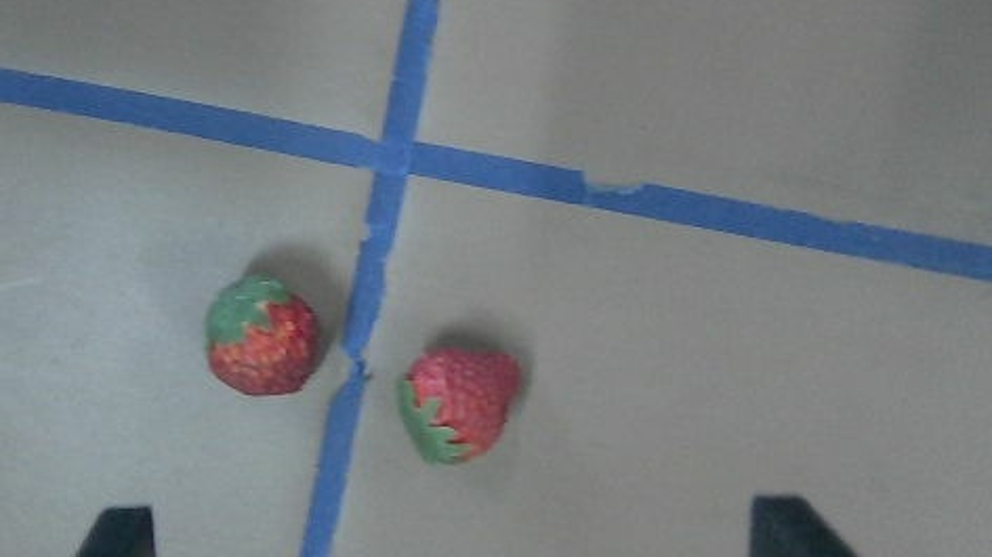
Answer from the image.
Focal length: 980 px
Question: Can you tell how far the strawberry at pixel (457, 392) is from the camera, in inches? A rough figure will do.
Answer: approx. 10 inches

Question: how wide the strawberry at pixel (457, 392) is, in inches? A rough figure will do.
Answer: approx. 1 inch

